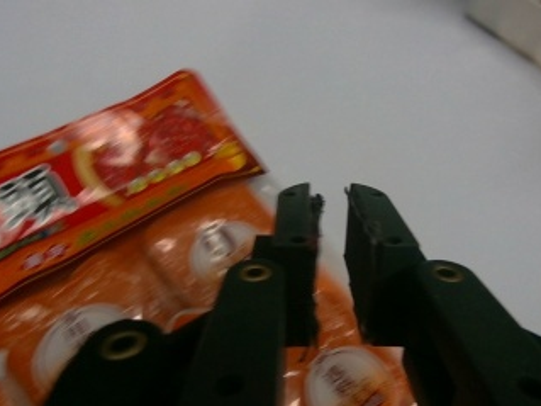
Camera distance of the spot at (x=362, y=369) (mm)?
154 millimetres

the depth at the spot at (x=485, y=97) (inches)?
12.8 inches

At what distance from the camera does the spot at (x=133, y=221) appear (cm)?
18.9 centimetres

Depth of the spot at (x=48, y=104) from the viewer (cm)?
25.1 centimetres

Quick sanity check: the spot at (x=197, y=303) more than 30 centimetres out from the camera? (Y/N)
N

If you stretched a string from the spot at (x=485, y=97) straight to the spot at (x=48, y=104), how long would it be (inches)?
13.9 inches

